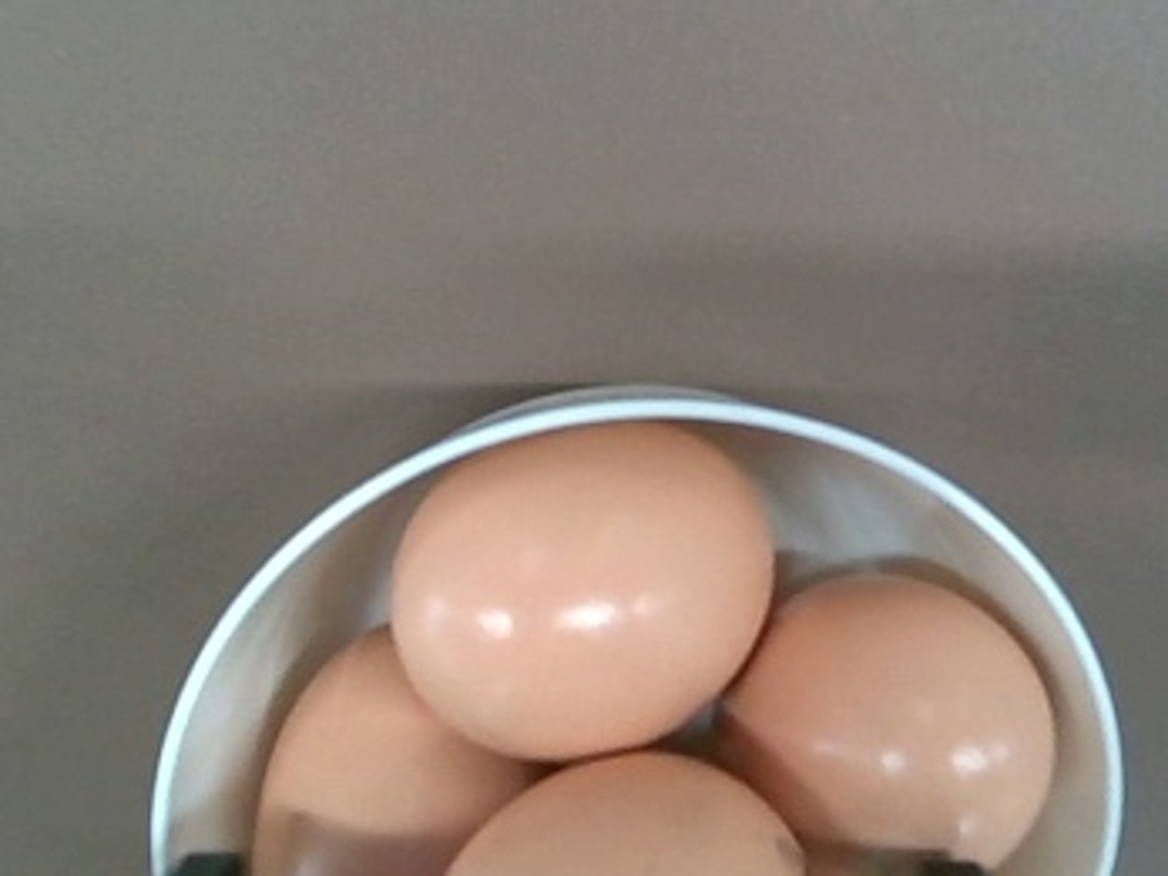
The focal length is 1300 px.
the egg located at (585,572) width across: 46 mm
